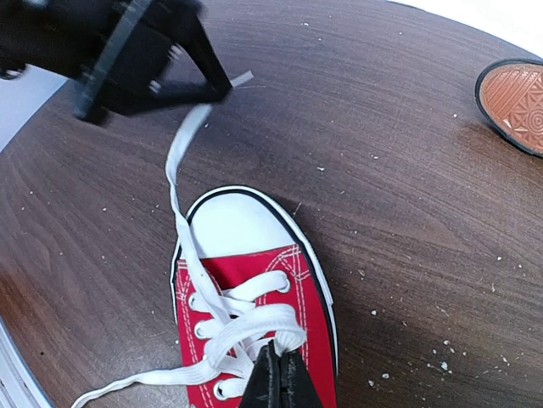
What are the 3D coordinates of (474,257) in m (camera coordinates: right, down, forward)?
(0.145, 0.040, 0.172)

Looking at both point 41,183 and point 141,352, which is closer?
point 141,352

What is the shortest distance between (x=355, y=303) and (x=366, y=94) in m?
0.203

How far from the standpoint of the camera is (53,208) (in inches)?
9.58

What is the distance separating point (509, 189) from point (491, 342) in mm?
134

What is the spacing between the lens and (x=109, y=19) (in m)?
0.091

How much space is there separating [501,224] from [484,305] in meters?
0.070

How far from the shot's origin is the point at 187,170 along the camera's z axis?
0.796 ft

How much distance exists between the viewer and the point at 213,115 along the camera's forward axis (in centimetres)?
27.7

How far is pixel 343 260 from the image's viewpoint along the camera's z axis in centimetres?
18.7

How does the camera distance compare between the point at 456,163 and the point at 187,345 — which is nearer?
the point at 187,345

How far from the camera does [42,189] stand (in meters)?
0.260

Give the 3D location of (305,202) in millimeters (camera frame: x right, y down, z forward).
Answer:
(22, 0, 213)

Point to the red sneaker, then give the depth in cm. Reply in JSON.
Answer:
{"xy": [247, 224], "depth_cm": 15.5}

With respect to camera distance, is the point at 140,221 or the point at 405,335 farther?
the point at 140,221

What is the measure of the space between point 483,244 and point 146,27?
243 millimetres

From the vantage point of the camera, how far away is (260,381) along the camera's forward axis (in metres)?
0.068

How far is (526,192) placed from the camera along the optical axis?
19.1cm
